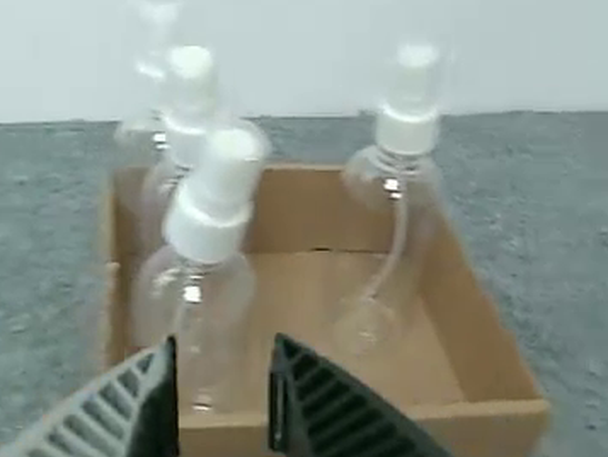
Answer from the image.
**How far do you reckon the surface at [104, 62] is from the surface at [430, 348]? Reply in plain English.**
In the real scene, the surface at [104, 62] and the surface at [430, 348] are separated by 26.1 centimetres, point to point.

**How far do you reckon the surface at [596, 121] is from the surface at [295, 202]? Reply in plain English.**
In the real scene, the surface at [596, 121] and the surface at [295, 202] are separated by 25.2 centimetres, point to point.

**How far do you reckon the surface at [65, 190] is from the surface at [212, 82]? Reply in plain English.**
In the real scene, the surface at [65, 190] and the surface at [212, 82] are separated by 19.2 centimetres, point to point.

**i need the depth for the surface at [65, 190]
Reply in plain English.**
The distance between the lens and the surface at [65, 190] is 40.6 centimetres.

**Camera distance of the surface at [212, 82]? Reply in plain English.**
From the viewpoint of this photo, the surface at [212, 82] is 24.3 centimetres away.

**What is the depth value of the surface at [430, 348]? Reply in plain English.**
In this image, the depth of the surface at [430, 348] is roughly 34.7 centimetres.

